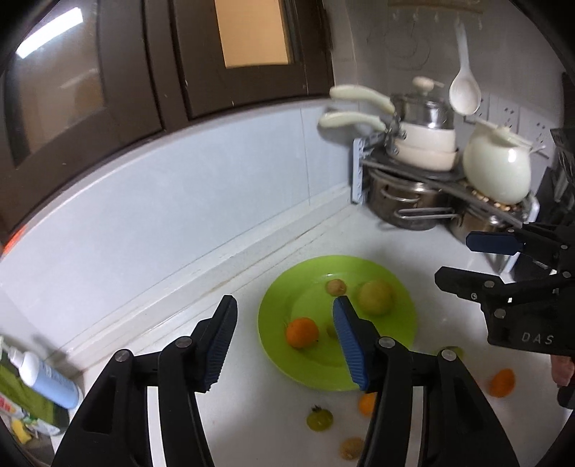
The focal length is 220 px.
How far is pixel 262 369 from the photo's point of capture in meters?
0.248

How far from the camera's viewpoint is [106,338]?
24.9cm

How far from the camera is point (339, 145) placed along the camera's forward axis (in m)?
0.429

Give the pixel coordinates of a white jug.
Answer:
(498, 169)

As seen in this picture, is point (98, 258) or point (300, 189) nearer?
point (98, 258)

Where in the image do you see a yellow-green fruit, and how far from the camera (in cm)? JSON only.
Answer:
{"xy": [376, 297], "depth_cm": 26.0}

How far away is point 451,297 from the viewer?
275 millimetres

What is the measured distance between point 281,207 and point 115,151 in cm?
30.5

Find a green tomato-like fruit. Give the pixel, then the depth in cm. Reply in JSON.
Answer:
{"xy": [319, 419], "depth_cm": 17.1}

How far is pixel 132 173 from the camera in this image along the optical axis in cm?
21.5

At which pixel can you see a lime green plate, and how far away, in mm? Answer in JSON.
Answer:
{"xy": [313, 363], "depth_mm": 235}

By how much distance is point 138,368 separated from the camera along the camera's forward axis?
0.197 feet

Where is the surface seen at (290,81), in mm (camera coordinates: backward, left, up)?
(-354, -10, 326)

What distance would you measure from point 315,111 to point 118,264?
41.3cm

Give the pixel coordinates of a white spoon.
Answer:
(465, 93)

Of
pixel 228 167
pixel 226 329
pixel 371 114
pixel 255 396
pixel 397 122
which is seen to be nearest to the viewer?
pixel 226 329

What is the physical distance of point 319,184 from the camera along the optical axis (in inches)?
17.43

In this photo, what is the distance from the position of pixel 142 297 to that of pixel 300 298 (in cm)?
24.9

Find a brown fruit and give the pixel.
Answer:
(351,447)

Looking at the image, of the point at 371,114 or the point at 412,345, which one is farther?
the point at 371,114

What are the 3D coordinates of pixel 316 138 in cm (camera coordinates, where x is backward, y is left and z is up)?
(-38.2, -6.0, 20.0)

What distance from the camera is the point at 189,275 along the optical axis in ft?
1.079

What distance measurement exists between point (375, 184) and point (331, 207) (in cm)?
11.1
